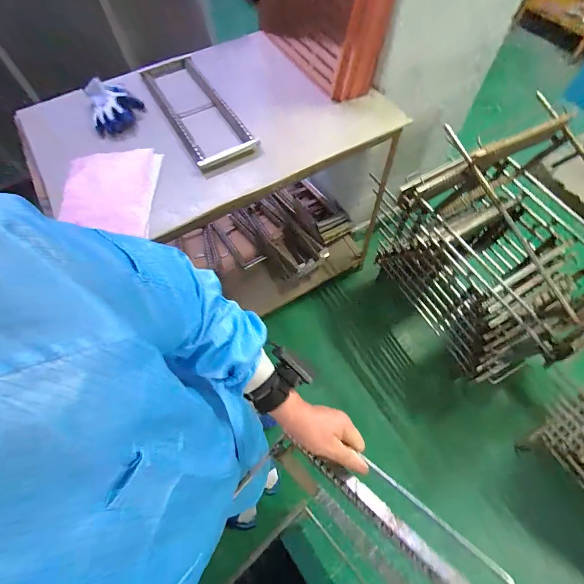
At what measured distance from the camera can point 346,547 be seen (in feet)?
3.766

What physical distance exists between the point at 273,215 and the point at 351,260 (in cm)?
46.6

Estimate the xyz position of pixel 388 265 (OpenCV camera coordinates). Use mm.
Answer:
(424, -115, 1409)

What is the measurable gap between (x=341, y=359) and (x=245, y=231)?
2.666 ft

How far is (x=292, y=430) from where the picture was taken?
44.1cm

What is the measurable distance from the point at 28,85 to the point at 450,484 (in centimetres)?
274.5

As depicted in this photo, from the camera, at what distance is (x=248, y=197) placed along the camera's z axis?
85.3 centimetres

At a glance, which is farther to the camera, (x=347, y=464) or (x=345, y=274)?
(x=345, y=274)

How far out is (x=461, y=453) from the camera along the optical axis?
1438 mm

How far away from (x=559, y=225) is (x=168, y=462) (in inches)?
57.08

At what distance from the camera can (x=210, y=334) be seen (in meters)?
0.403

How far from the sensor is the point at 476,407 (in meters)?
1.448

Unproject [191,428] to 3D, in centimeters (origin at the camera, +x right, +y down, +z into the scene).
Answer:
(-9.0, 12.2, 28.7)

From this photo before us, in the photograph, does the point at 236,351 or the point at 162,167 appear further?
the point at 162,167

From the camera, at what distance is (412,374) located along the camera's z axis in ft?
5.303

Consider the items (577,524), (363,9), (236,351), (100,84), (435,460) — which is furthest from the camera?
(435,460)

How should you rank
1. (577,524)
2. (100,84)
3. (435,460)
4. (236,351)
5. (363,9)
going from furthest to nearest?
(435,460) → (577,524) → (100,84) → (363,9) → (236,351)

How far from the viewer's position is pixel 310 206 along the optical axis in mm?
1696

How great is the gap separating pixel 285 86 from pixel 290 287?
0.825 m

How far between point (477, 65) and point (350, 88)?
0.496 meters

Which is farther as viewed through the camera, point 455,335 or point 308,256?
point 308,256

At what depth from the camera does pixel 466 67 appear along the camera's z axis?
110.8 centimetres

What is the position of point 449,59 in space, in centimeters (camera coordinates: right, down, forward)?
(50.9, -75.0, 103.9)
